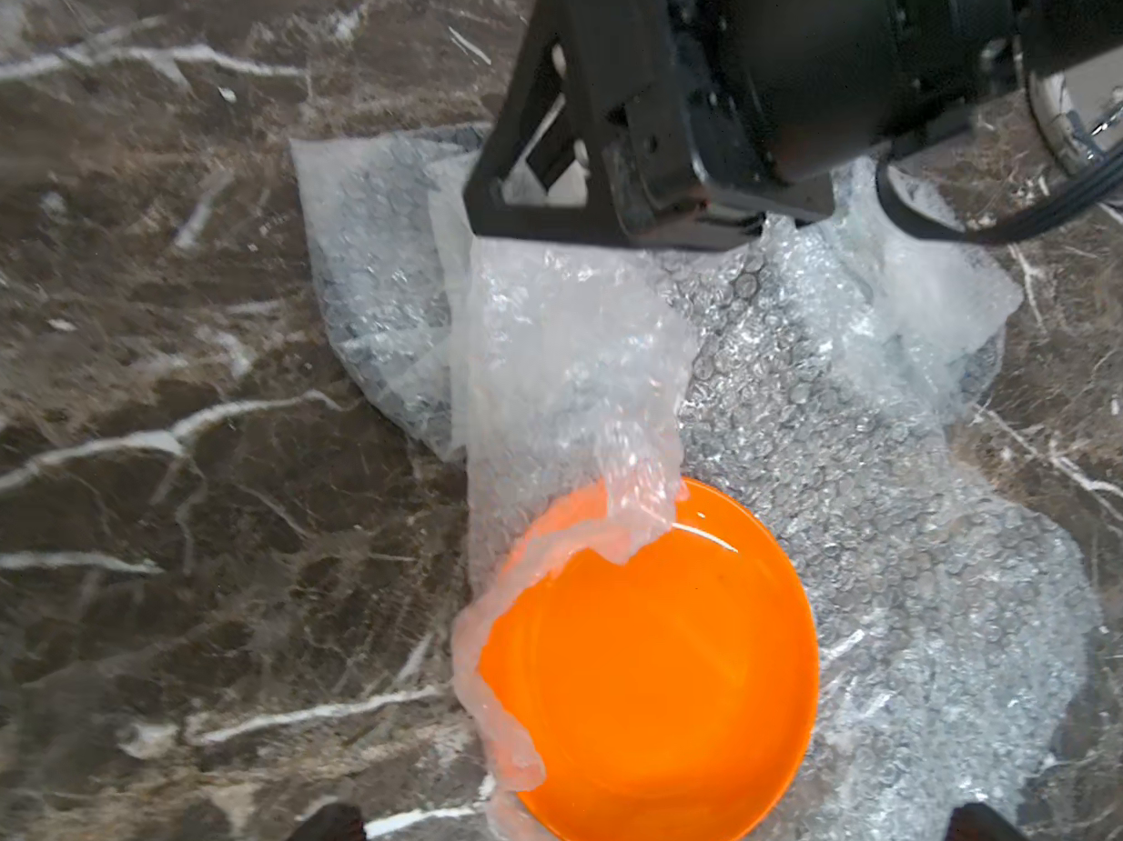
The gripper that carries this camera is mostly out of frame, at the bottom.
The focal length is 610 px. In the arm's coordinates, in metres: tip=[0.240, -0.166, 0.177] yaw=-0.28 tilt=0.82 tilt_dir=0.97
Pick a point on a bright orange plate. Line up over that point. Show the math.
Bright orange plate: at (655, 677)
Going straight down, the gripper lands at: (519, 754)
Error right in the picture ≈ 0.059 m
Error up in the picture ≈ 0.027 m
Picture right, in the arm's axes = (cos(yaw), sin(yaw)) = (cos(-0.28), sin(-0.28)) = (0.961, -0.276)
Picture up, in the arm's axes = (-sin(yaw), cos(yaw)) = (0.276, 0.961)
Move = error right × picture right + error up × picture up = 0.059 × (0.961, -0.276) + 0.027 × (0.276, 0.961) = (0.064, 0.010) m
Target = tip + move = (0.240, -0.166) + (0.064, 0.010) = (0.304, -0.156) m
Length of the move = √(0.064² + 0.010²) = 0.065 m
Lined up before the move (within 0.02 m)? 0.065 ≥ 0.02, so no
